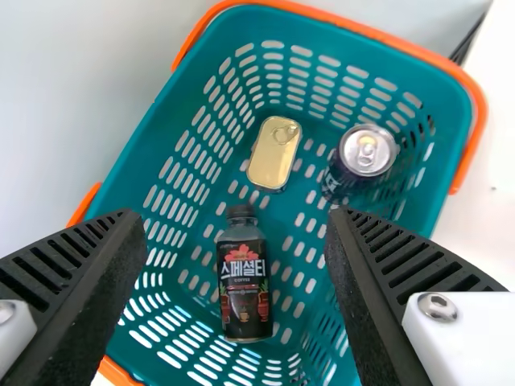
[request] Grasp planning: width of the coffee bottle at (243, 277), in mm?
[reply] 59
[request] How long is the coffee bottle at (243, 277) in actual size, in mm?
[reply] 158
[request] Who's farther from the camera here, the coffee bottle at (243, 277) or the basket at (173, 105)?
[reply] coffee bottle
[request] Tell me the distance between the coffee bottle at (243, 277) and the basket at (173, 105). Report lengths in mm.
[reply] 207
